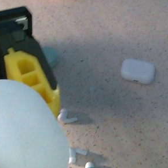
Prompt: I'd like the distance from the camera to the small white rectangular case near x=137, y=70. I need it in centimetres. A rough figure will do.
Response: About 40 centimetres.

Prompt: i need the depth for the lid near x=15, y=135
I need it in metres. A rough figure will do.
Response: About 0.10 metres.

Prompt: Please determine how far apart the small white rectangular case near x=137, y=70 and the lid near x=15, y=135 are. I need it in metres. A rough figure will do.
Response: About 0.33 metres.

